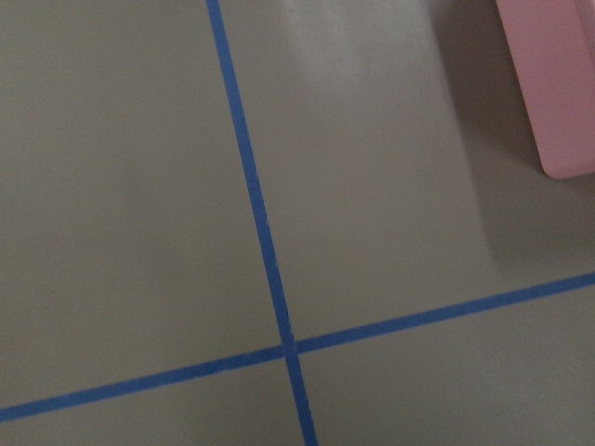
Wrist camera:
From the lens, the spot at (324, 39) is about 0.35 m away.
As far as I can tell, the spot at (199, 270) is 0.33 m from the camera.
The spot at (193, 381) is at a depth of 0.32 m.
In this image, the depth of the spot at (517, 90) is roughly 0.36 m.
Seen from the camera, the spot at (491, 389) lies at a depth of 0.33 m.
The vector from the spot at (199, 270) to the spot at (491, 389) has a length of 0.24 m.
The image puts the spot at (129, 228) at a depth of 0.33 m.
In camera coordinates, the spot at (428, 95) has a depth of 0.35 m.
